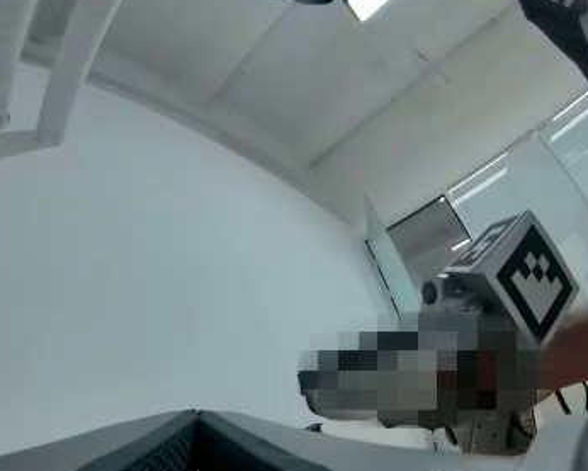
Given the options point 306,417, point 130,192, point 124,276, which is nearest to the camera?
point 124,276

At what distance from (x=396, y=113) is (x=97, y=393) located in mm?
3556

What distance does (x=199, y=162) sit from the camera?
1.185 metres

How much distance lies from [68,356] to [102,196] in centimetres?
49.0

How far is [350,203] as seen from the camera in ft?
10.533

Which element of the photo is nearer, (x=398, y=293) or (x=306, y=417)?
(x=306, y=417)

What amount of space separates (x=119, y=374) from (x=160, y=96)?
1823 mm

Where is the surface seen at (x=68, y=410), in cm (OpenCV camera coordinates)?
(-40.7, 33.5, 28.6)

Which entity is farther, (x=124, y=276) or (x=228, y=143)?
(x=228, y=143)

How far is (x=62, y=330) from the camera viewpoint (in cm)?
35.8

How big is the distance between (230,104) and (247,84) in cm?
24.2

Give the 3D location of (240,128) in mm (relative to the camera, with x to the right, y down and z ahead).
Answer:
(-446, -1003, 2321)

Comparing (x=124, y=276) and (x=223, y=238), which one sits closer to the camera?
(x=124, y=276)

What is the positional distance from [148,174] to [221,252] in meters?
0.412

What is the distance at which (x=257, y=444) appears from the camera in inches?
2.44

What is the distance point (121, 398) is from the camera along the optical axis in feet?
1.271

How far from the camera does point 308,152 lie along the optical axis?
318.5cm

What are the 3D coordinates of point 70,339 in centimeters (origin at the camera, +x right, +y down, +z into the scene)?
(-45.3, 21.1, 36.4)

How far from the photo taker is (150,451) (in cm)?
4.8

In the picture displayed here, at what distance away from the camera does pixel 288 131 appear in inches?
110.93

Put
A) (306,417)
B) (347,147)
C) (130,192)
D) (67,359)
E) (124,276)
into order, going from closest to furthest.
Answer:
(67,359)
(124,276)
(130,192)
(306,417)
(347,147)

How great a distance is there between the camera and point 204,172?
1167 millimetres

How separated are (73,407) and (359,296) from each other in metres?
1.897
